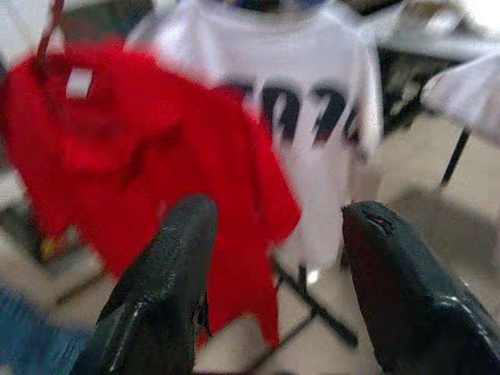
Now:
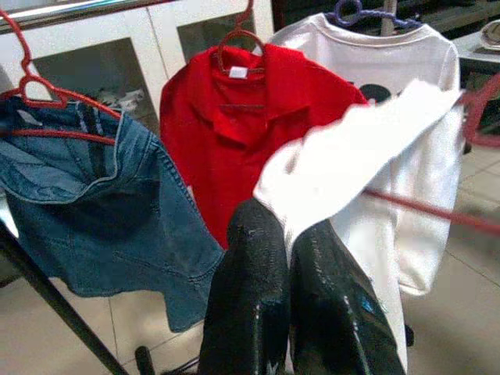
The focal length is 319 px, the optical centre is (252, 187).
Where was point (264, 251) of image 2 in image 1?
on the gripper
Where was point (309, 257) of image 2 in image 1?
on the gripper
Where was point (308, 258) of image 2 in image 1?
on the gripper
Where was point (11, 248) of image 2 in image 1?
out of view
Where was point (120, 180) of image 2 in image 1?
out of view
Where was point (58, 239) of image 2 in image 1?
out of view
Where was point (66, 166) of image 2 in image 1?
out of view
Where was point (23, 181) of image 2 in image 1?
out of view
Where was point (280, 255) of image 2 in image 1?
on the gripper
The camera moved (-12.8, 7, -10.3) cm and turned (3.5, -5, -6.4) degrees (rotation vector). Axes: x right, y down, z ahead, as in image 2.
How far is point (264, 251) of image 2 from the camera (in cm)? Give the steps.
In image 1: it moves with the camera, so can't triangulate
Depth ≈ 6.6 cm
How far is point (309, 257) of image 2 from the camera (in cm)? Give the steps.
In image 1: it moves with the camera, so can't triangulate
Depth ≈ 6.5 cm
